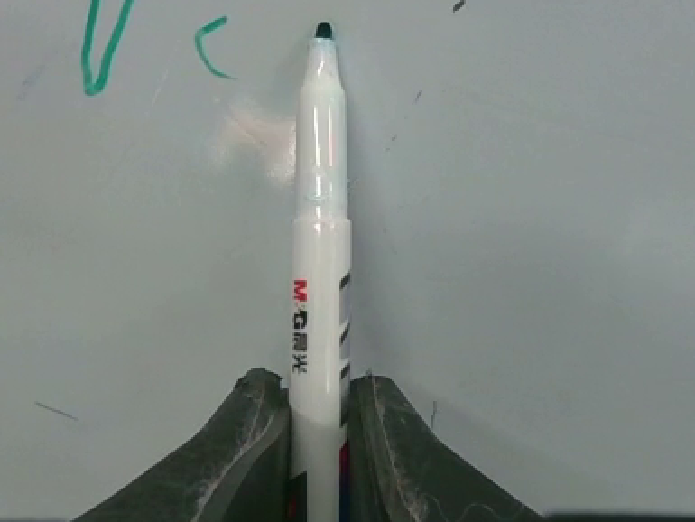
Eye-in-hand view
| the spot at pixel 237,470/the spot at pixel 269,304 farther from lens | the spot at pixel 269,304 |
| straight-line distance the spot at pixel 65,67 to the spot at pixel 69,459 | 101mm |
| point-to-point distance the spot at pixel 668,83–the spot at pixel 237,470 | 88mm |
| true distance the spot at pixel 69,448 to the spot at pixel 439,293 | 107mm |
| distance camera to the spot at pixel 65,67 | 149mm |
